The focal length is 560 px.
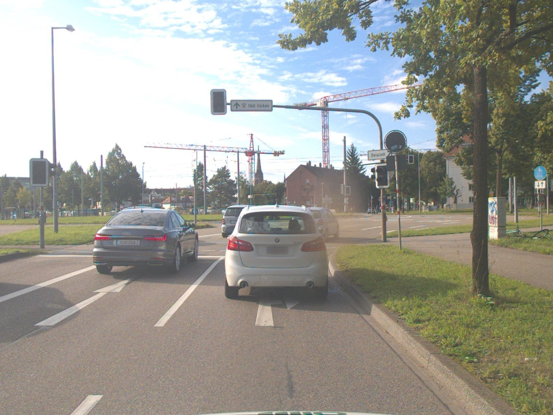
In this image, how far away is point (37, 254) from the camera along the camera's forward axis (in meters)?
18.0

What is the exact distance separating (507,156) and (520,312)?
29.1m

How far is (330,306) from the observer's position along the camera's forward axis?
8712 mm

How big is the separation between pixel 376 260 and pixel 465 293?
18.5 feet

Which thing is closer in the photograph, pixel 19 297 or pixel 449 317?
pixel 449 317

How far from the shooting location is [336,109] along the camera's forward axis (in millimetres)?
23622

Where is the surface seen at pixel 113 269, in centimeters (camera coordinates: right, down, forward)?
(-348, 126, 1190)

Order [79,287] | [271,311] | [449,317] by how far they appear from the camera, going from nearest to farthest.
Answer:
1. [449,317]
2. [271,311]
3. [79,287]

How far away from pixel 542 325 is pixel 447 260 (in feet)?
23.6

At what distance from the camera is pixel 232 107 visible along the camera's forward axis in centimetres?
2316

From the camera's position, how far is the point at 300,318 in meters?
7.88

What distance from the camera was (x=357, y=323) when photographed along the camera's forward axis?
7514mm

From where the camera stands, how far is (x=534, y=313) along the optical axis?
6.94m

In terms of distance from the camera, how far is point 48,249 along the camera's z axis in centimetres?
2044

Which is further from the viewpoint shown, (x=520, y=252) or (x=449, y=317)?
(x=520, y=252)

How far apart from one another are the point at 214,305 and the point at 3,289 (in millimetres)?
4484

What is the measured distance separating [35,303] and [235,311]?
3346mm

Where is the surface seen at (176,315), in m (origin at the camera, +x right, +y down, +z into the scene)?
(-1.45, 1.49, 8.09)

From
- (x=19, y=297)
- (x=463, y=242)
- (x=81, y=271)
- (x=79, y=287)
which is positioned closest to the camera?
(x=19, y=297)

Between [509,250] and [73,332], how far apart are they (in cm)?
1321

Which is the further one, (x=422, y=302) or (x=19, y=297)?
(x=19, y=297)

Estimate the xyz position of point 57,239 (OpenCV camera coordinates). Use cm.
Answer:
(-930, 131, 2361)

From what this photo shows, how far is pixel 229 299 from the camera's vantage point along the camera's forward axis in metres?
9.39
